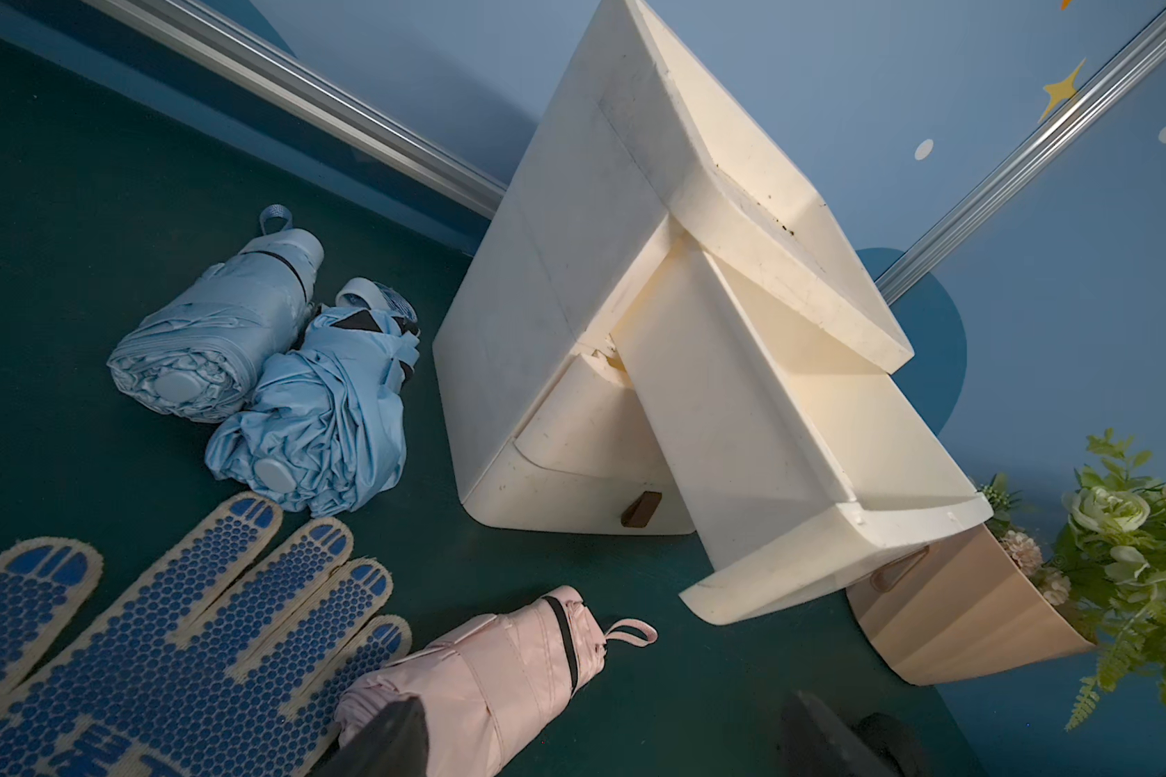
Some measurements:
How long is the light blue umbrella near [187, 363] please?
About 0.148 m.
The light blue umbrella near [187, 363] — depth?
Approximately 0.224 m.
